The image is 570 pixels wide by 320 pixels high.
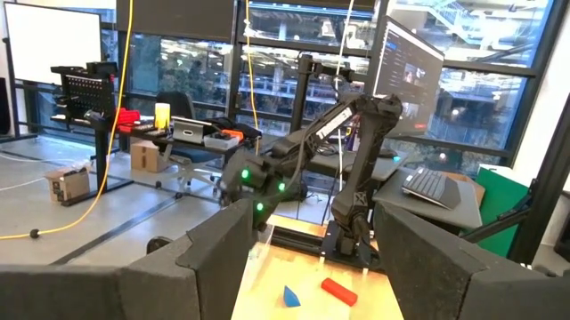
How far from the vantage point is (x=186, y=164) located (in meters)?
3.244

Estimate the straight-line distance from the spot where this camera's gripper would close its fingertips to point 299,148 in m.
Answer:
0.489

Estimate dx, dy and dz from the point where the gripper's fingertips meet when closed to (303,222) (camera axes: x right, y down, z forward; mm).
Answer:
(39, 170, 797)

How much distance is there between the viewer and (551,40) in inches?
113.59

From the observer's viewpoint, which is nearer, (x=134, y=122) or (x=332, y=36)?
(x=134, y=122)

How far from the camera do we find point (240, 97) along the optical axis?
3.685 metres

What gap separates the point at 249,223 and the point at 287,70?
3623 mm

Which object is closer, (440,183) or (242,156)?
(242,156)

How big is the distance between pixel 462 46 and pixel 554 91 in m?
0.962

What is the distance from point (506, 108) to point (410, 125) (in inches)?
108.10

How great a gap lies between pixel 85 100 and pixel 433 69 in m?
2.446

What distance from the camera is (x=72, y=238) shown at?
85.90 inches

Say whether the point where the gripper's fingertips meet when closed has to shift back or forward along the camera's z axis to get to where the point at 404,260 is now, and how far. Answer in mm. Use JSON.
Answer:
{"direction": "back", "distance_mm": 28}

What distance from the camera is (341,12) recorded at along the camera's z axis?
331.1 centimetres

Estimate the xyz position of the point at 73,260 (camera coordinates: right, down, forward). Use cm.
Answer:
(-146.4, 67.2, 194.1)

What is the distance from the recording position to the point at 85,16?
3407 millimetres

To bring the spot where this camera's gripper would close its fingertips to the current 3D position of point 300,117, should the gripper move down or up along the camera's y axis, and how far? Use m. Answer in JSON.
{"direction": "up", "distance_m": 0.221}

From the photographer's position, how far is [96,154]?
2.736m

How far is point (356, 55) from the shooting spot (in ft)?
11.073

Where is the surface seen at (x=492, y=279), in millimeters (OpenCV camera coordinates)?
(39, 22, 54)

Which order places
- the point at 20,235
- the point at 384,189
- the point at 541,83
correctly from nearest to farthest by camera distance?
the point at 384,189, the point at 20,235, the point at 541,83

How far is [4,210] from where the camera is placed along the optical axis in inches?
95.57

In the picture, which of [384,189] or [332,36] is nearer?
[384,189]

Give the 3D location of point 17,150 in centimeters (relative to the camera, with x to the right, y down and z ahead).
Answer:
(-346.7, -15.5, 364.6)

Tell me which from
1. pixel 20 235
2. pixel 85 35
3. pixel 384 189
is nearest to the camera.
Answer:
pixel 384 189

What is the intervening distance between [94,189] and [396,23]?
3.147 metres

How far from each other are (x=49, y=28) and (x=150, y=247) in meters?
4.240
